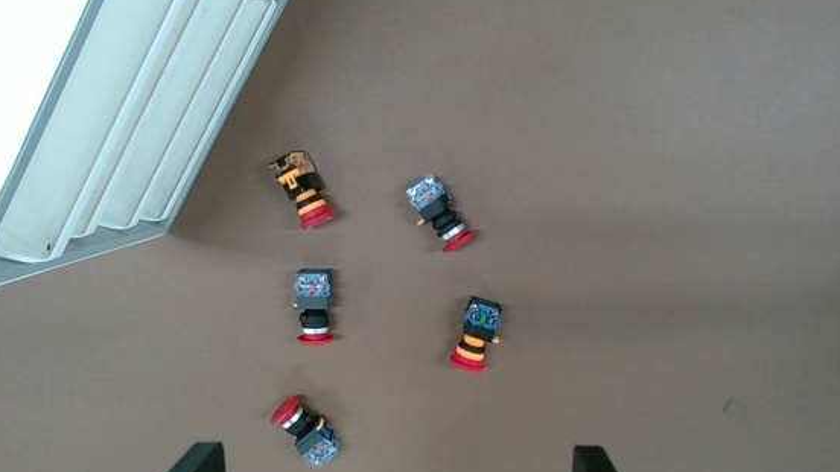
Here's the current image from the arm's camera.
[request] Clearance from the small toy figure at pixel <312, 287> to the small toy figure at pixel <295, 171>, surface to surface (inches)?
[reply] 1.7
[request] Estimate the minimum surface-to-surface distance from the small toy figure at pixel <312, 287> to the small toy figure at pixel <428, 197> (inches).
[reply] 4.2
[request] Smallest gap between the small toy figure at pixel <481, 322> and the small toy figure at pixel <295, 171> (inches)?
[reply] 6.6
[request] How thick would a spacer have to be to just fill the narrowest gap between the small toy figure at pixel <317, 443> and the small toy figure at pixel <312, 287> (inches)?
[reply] 2.6
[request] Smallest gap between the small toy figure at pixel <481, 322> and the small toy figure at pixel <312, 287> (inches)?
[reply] 5.1
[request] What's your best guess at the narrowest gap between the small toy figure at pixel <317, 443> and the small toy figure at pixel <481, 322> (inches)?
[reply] 6.2
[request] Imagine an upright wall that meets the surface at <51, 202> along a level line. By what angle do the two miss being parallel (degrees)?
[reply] 5
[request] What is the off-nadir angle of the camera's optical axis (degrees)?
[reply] 8
